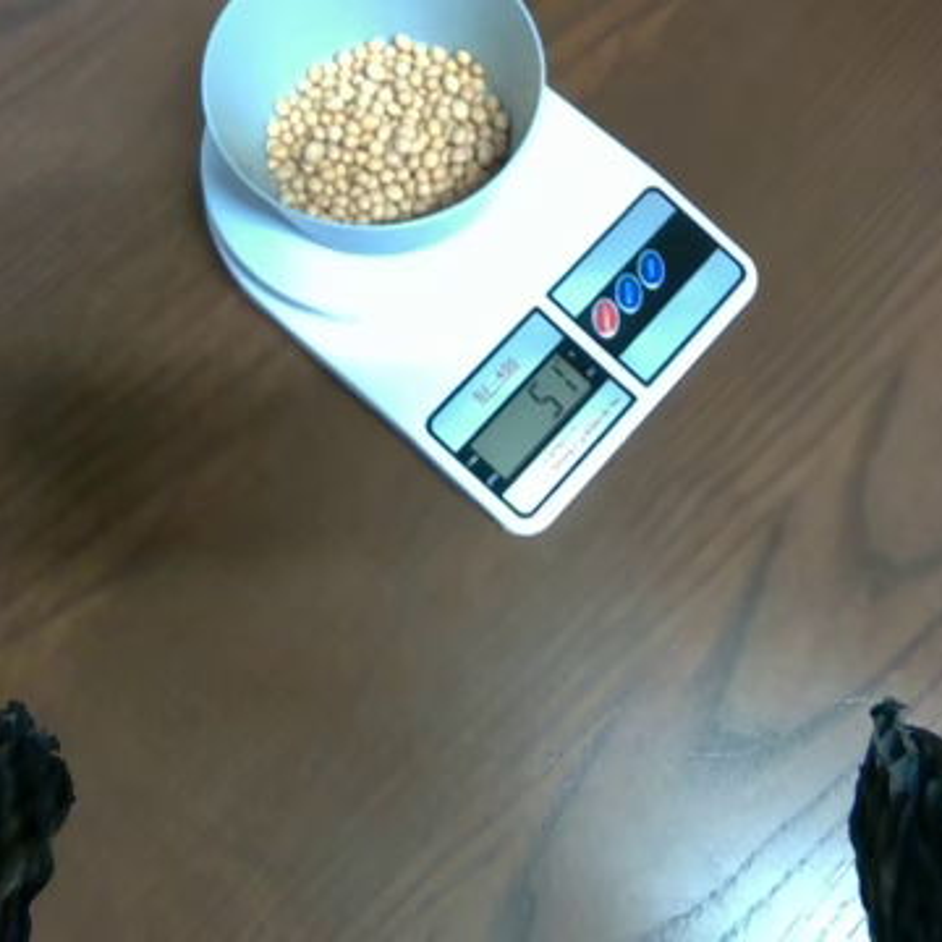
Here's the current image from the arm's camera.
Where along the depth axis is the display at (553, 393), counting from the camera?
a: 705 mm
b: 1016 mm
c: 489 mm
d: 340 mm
d
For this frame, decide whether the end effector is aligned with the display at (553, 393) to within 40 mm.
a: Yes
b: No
b
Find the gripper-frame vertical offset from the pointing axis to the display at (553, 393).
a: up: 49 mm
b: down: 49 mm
b
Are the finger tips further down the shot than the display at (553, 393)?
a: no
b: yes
b
